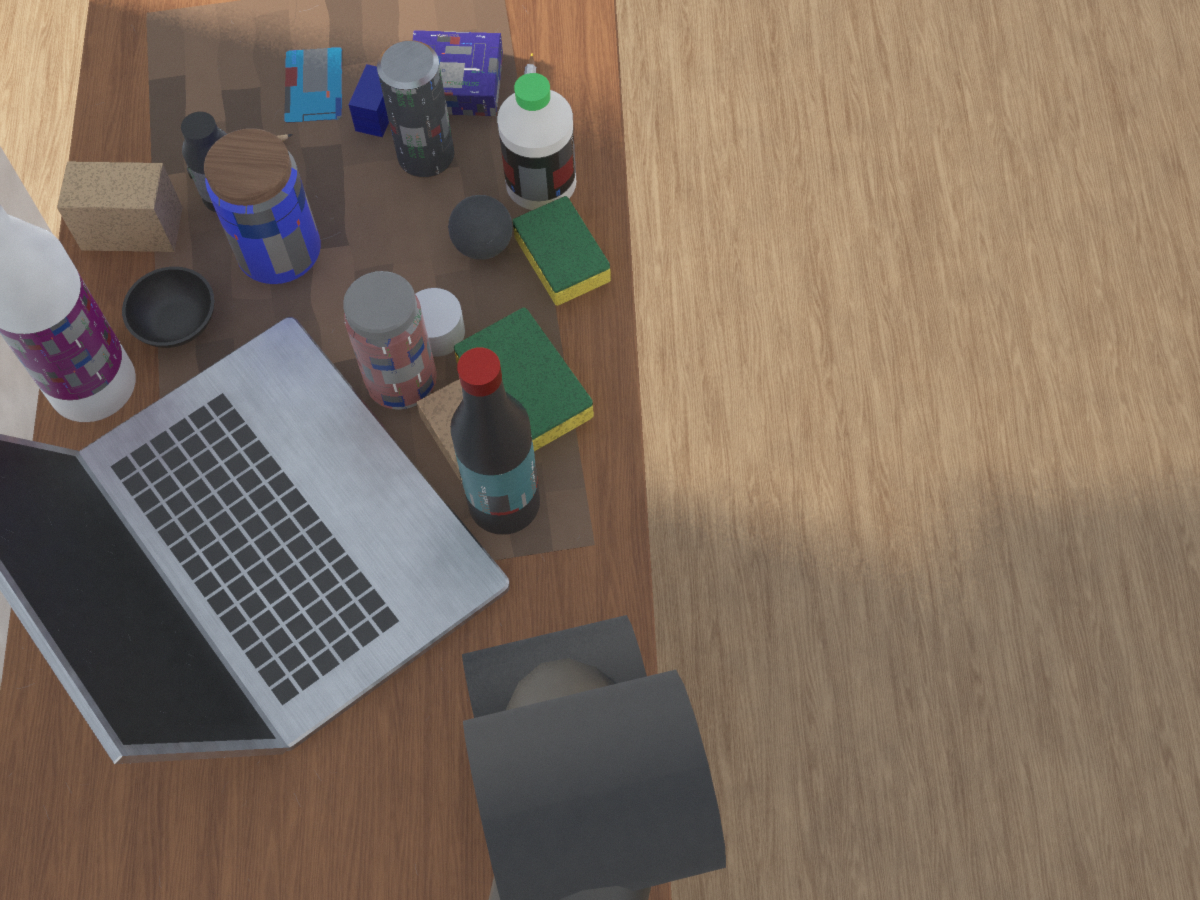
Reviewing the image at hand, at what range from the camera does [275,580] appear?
1261 millimetres

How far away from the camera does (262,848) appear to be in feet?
3.874

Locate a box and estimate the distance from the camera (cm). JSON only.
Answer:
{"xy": [120, 206], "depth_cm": 135.7}

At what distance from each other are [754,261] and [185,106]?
1.091 meters

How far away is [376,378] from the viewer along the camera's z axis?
1290 millimetres

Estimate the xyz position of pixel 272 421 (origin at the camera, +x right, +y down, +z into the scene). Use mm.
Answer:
(-277, -24, 1325)

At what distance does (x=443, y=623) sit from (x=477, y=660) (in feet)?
0.733

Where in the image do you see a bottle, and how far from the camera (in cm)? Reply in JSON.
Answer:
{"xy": [537, 143], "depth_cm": 134.2}

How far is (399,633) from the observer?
124.0 centimetres

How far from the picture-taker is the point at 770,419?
2262 mm

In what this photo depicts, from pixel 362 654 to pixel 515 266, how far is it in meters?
0.383

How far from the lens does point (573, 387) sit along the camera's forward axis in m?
1.315

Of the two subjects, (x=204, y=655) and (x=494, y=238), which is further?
(x=494, y=238)

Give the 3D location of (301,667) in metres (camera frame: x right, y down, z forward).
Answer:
(-0.234, 0.171, 1.229)

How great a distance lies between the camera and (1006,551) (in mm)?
2165

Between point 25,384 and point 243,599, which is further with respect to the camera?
point 25,384

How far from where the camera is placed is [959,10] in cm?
258.6

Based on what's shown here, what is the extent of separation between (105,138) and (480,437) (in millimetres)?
576

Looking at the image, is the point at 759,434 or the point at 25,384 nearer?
the point at 25,384
